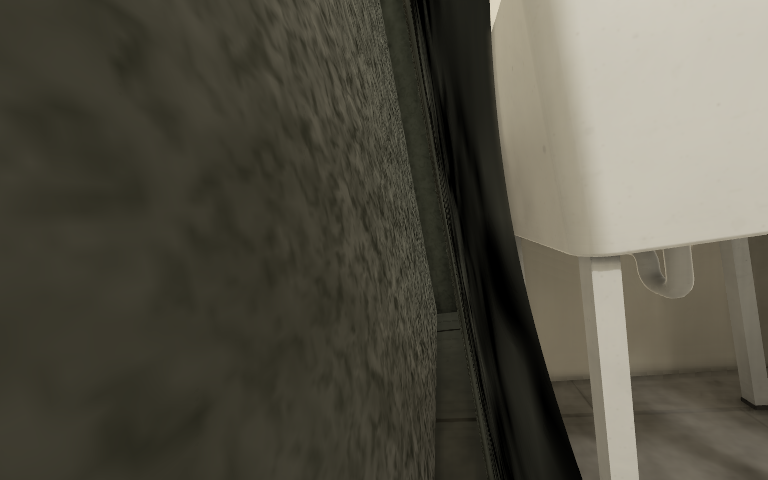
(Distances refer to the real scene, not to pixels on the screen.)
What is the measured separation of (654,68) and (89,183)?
43.1 centimetres

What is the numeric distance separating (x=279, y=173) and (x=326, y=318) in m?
0.132

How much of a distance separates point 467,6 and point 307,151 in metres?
0.282

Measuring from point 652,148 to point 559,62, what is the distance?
128mm

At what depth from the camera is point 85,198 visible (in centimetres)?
9.7

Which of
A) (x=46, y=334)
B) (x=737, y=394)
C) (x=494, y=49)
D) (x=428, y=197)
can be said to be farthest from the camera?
(x=428, y=197)

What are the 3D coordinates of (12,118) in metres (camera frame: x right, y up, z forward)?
(-0.109, 0.036, 0.083)

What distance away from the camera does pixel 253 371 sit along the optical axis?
159mm

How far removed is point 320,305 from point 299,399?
0.076m

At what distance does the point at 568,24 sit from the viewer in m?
0.282

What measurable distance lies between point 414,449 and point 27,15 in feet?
2.074

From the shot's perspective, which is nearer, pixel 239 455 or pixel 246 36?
pixel 239 455

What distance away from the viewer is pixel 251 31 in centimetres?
21.8

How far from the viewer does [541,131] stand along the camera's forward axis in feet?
1.122

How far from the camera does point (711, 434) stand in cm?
63.0

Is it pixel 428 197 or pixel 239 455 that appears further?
pixel 428 197

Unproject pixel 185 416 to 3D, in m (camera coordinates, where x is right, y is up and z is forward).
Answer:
(-0.082, -0.073, 0.117)

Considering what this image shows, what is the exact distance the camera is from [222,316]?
0.144m

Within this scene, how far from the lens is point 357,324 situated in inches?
13.11

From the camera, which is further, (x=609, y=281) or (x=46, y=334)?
(x=609, y=281)

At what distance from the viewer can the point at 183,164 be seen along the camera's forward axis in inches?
5.40

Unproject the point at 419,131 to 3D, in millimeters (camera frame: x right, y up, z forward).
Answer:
(196, 599, 1563)

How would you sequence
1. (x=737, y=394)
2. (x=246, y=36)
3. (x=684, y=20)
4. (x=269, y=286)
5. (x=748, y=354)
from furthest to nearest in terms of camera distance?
(x=737, y=394), (x=748, y=354), (x=684, y=20), (x=246, y=36), (x=269, y=286)
